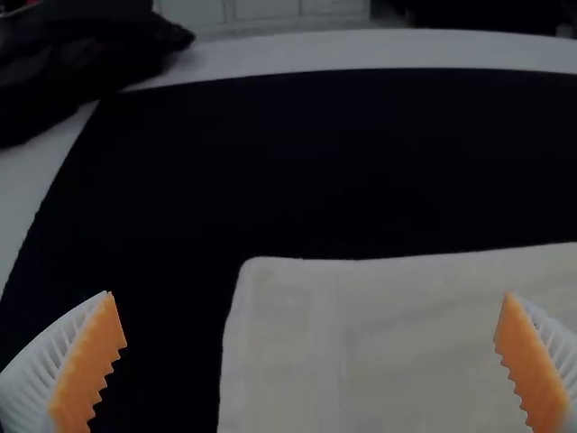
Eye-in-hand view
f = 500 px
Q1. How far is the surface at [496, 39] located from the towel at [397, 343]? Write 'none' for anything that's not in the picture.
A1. approximately 33 inches

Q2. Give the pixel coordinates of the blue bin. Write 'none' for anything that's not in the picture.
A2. none

